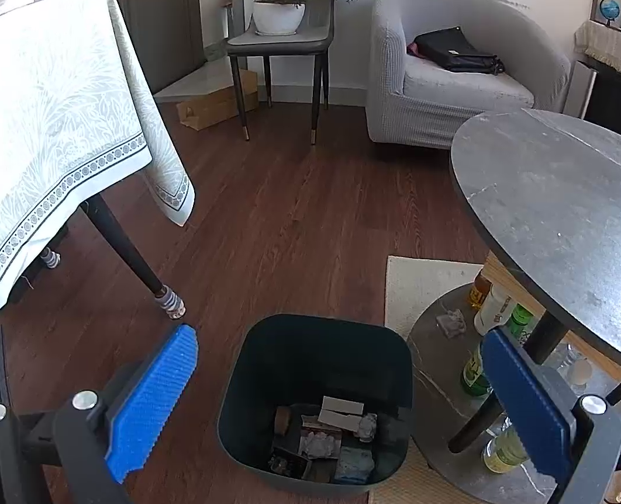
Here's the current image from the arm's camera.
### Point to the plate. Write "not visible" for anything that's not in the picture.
not visible

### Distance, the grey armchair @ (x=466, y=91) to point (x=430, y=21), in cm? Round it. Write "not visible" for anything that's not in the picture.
53 cm or so.

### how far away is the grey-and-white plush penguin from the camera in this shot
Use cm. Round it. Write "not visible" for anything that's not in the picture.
not visible

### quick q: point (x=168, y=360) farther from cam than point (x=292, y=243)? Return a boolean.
False

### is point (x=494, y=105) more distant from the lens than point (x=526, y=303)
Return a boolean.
True

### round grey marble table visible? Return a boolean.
True

